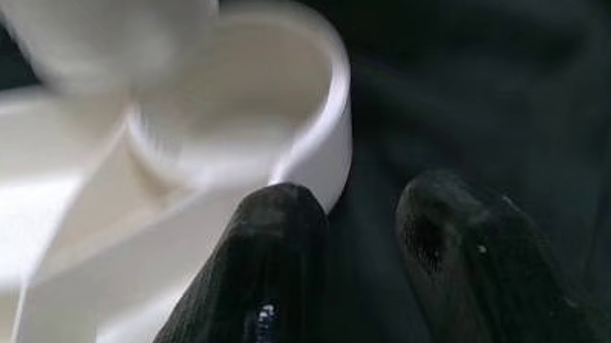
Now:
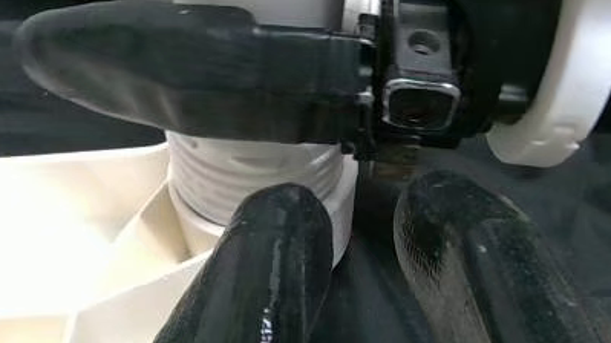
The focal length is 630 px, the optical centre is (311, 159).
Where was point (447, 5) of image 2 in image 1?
moved
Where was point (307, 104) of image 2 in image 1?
moved
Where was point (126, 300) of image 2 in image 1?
[97, 272]
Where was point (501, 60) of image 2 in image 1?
moved
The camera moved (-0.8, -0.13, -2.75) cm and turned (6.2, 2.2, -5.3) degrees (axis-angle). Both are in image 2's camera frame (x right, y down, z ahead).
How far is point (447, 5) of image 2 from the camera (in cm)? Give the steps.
Match in image 1: it moved, so can't triangulate
Depth by eye ≈ 11.4 cm
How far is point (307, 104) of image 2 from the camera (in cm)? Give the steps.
Match in image 1: it moved, so can't triangulate
Depth by eye ≈ 11.2 cm
